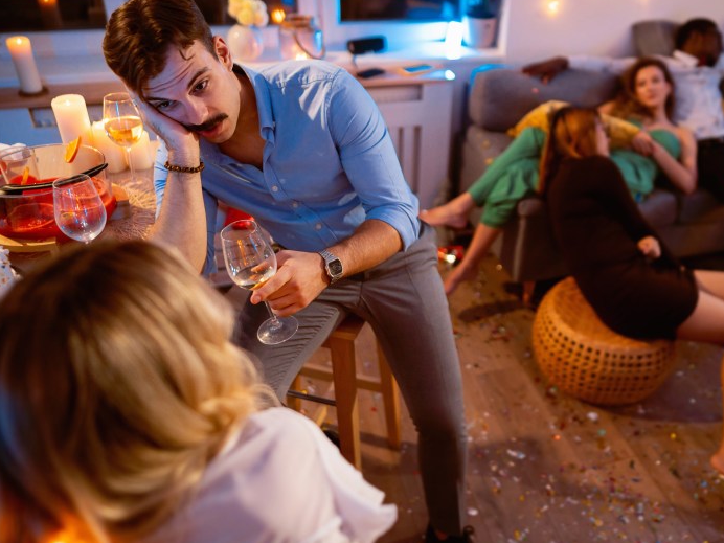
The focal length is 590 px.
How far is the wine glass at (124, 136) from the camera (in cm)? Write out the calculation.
Endpoints: (102, 105), (136, 179)
Real size ≈ 19.9 cm
Apparent size = √((136 − 102)² + (179 − 105)²) = 81 px
Depth = focal length × real size / apparent size = 590 × 19.9 / 81 = 145.0 cm
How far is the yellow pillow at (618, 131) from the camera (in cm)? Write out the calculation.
Endpoints: (605, 130), (641, 130)
Real size ≈ 15.8 cm
Apparent size = 641 − 605 = 36 px
Depth = focal length × real size / apparent size = 590 × 15.8 / 36 = 258.9 cm
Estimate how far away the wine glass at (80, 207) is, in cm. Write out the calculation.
Endpoints: (81, 173), (81, 242)
Real size ≈ 13.0 cm
Apparent size = 242 − 173 = 69 px
Depth = focal length × real size / apparent size = 590 × 13.0 / 69 = 111.2 cm
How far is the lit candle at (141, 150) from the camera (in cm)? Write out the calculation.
Endpoints: (143, 130), (143, 170)
Real size ≈ 10.7 cm
Apparent size = 170 − 130 = 40 px
Depth = focal length × real size / apparent size = 590 × 10.7 / 40 = 157.8 cm
